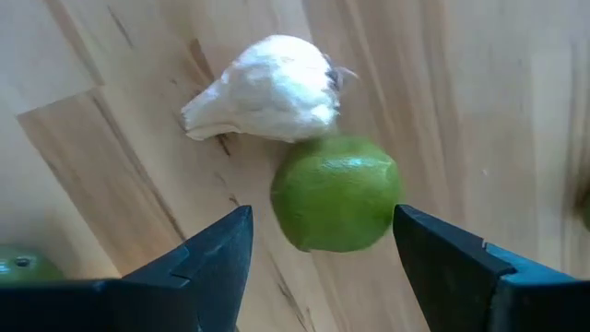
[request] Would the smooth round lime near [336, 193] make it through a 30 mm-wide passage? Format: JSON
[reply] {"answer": false}
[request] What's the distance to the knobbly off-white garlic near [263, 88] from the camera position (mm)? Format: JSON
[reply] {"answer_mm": 95}
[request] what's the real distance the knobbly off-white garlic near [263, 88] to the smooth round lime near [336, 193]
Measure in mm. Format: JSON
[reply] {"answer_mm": 43}
